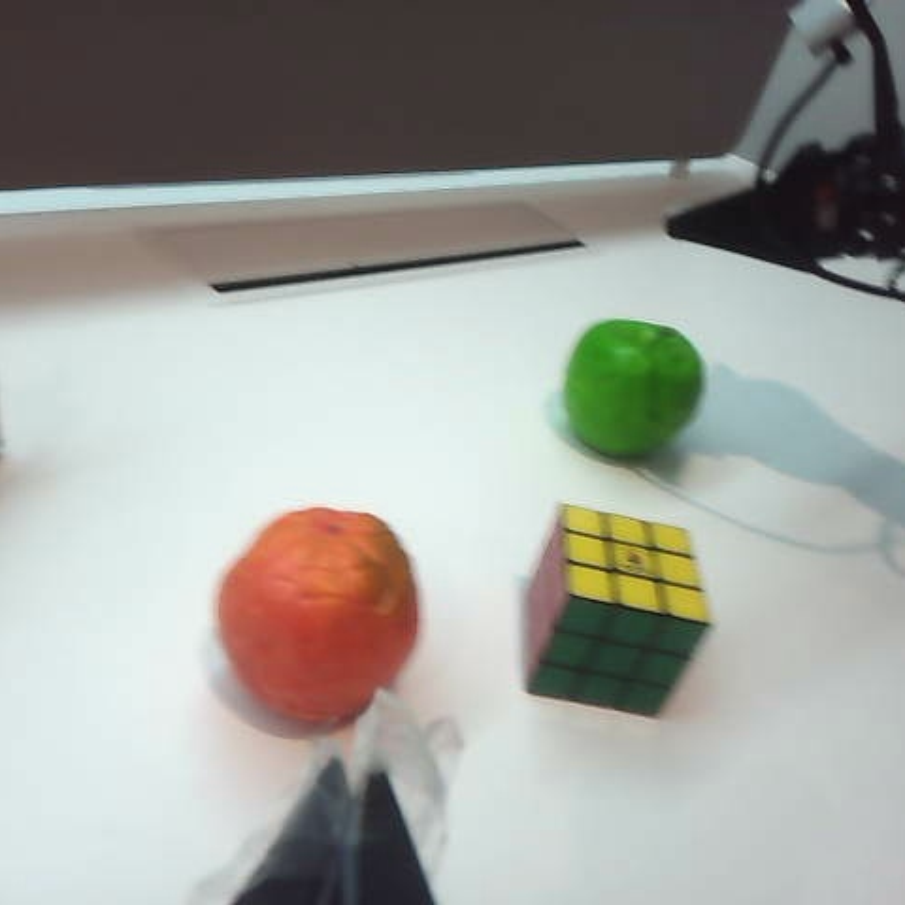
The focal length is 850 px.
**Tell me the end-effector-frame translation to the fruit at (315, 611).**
You'd move 3.1cm left, 10.1cm down and 15.5cm forward.

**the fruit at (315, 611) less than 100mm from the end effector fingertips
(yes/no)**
no

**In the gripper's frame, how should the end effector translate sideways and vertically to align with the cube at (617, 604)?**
It's 7.6cm right and 12.6cm down in the gripper's frame.

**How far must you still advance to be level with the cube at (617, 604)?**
Estimated 19.1cm.

